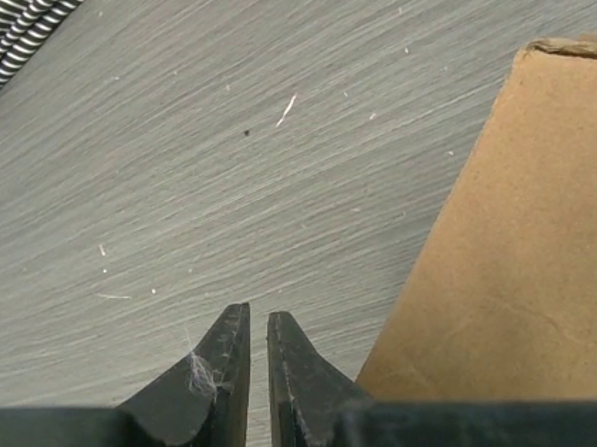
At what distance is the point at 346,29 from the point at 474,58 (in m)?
0.085

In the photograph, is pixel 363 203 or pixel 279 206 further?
pixel 279 206

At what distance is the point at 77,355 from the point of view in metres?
0.425

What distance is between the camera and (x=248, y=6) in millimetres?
402

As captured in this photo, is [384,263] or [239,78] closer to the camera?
[384,263]

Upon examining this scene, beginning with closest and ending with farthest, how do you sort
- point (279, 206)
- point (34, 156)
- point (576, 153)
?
point (576, 153) < point (279, 206) < point (34, 156)

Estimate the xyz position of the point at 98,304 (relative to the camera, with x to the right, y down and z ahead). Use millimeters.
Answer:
(-156, 63, 424)

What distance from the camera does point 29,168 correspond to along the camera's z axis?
0.500 m

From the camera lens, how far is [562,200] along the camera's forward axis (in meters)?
0.112

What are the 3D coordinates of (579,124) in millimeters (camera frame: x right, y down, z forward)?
(55, -20, 114)

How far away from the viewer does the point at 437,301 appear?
124 mm

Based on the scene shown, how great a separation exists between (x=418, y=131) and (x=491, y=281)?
0.216m

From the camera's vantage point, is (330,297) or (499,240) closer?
(499,240)

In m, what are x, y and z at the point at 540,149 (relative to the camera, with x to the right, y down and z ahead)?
(0.049, -0.015, 0.118)

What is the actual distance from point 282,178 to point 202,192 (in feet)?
0.214

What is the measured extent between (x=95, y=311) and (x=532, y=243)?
0.378 m

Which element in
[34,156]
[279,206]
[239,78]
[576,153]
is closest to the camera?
[576,153]

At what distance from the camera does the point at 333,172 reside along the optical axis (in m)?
0.344

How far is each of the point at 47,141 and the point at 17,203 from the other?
0.214ft

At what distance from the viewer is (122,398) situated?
0.394 meters

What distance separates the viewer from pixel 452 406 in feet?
0.115

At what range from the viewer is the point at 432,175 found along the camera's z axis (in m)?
0.313
